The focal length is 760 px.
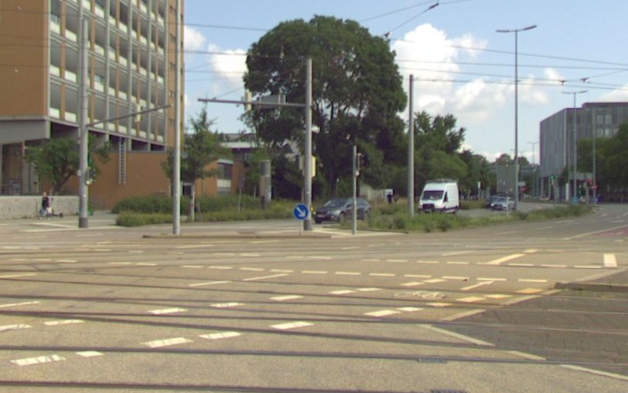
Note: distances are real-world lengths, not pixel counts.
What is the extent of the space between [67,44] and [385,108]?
95.7 ft

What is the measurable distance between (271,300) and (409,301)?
2033mm

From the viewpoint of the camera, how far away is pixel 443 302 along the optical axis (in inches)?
450

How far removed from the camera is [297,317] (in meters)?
9.91

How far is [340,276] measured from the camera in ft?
48.6

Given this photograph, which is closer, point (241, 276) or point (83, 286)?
point (83, 286)

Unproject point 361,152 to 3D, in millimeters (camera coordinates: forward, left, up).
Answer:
(72888, -4437, 4035)

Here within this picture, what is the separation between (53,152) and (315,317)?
179 feet

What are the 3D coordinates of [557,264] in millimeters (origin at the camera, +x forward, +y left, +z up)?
(17334, -5311, -1454)

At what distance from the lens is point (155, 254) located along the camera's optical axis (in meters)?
19.9

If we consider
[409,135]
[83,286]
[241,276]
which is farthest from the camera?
[409,135]

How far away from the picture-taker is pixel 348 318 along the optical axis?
9809 mm

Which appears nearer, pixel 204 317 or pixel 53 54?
pixel 204 317

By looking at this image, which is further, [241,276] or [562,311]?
[241,276]

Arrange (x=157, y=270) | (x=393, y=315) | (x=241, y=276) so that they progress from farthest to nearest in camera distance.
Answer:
(x=157, y=270)
(x=241, y=276)
(x=393, y=315)

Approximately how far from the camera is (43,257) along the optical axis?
18.9 metres

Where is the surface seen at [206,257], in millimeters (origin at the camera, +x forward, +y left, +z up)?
(18626, 2660, -1467)

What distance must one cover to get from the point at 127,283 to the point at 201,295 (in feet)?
6.61

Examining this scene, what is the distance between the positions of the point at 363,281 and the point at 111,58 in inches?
2583

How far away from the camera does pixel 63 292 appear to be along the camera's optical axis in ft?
39.5

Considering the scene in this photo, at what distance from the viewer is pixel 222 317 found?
9666 mm

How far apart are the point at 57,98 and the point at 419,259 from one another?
4993 centimetres

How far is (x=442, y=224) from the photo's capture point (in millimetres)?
34385
